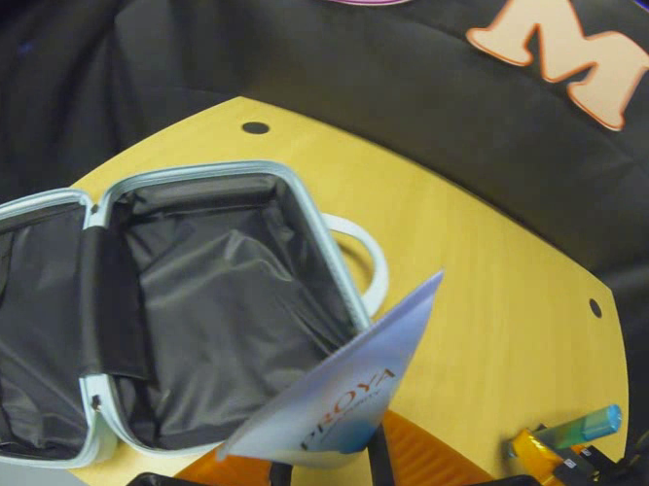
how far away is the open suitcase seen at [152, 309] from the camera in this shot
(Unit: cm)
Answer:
25.7
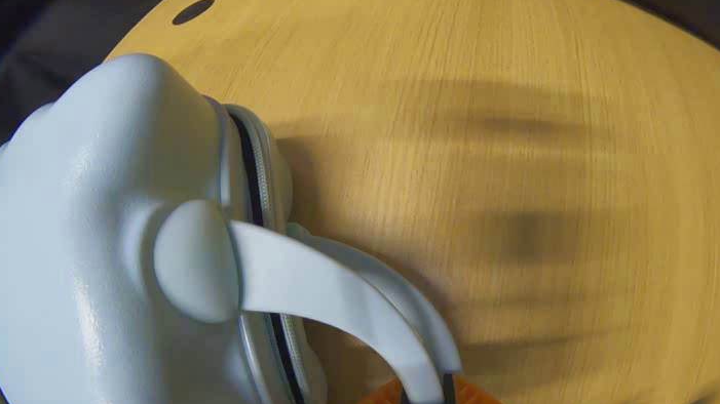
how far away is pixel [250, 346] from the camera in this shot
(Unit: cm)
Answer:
10.2
